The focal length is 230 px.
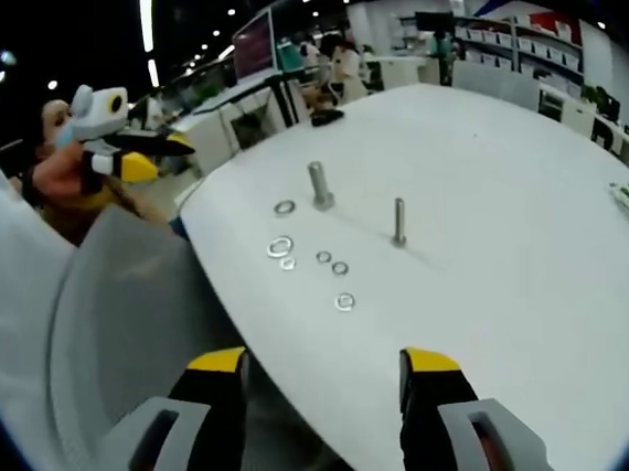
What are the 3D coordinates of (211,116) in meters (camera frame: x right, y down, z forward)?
(-0.954, -1.125, 1.832)

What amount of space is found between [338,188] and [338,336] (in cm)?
23.7

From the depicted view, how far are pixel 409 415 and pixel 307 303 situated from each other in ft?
0.58

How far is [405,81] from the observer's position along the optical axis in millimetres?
2482

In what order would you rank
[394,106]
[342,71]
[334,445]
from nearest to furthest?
[334,445] < [394,106] < [342,71]

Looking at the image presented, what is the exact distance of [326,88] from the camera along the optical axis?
202.7 centimetres

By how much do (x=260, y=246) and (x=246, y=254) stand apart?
2.3 cm

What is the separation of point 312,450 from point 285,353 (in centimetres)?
9.8

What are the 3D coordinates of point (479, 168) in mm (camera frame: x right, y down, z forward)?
(288, -123, 325)

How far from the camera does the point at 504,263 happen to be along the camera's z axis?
197mm

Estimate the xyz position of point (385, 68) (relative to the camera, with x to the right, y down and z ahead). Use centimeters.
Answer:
(97.6, -232.8, 253.9)

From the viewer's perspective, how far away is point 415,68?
244.9cm

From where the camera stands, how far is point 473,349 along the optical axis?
15.1 cm

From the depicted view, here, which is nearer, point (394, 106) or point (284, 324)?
point (284, 324)

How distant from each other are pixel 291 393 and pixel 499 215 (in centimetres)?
32.5

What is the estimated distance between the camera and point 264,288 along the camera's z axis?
0.26 m

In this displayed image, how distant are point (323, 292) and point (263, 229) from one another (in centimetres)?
14.9

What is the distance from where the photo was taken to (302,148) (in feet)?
1.71

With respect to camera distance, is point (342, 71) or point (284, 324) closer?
point (284, 324)

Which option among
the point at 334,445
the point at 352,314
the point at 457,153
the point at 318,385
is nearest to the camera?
the point at 334,445

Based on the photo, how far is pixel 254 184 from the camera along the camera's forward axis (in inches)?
17.73

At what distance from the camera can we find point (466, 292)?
0.19 metres

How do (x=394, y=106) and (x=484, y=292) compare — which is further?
(x=394, y=106)
